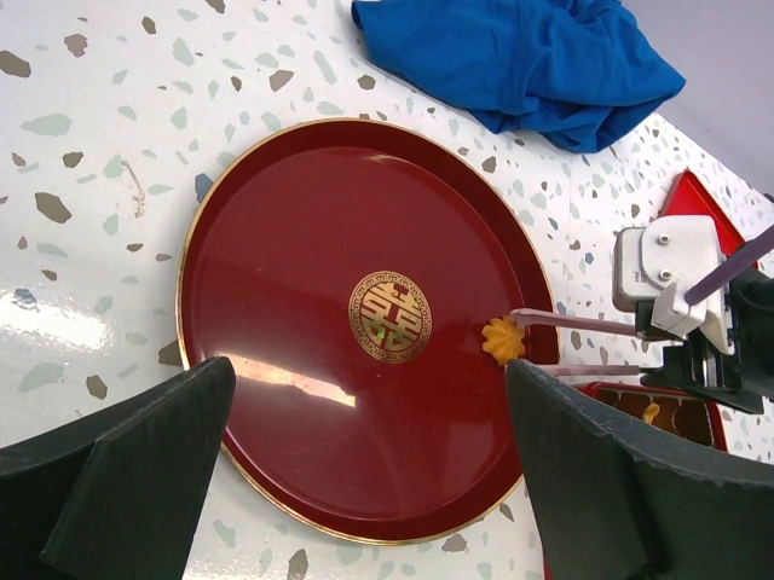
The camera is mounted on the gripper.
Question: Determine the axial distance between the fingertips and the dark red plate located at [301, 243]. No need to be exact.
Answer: Around 7 inches.

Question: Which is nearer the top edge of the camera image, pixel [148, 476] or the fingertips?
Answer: The fingertips.

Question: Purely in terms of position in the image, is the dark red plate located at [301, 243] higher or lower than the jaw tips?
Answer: Higher.

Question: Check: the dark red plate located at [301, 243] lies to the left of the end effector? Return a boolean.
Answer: True

